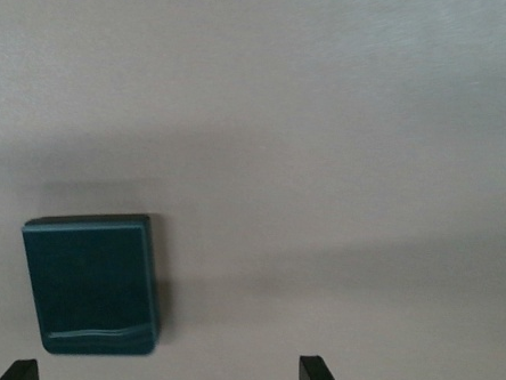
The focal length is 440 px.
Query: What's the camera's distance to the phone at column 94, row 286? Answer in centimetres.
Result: 24.3 cm
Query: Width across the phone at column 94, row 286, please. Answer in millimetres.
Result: 71 mm
